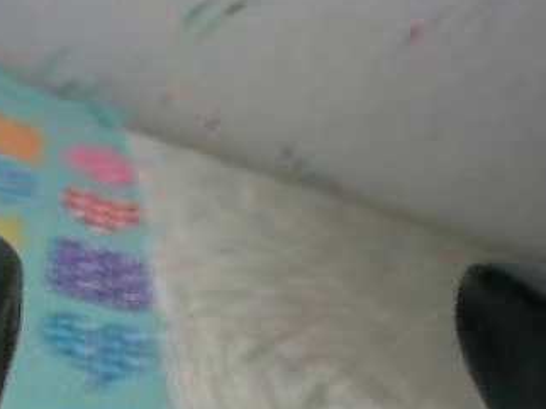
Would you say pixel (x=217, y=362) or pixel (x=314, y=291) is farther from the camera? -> pixel (x=314, y=291)
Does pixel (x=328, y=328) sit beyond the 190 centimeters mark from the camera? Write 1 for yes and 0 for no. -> 0
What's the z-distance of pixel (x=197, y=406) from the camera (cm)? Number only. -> 71.7
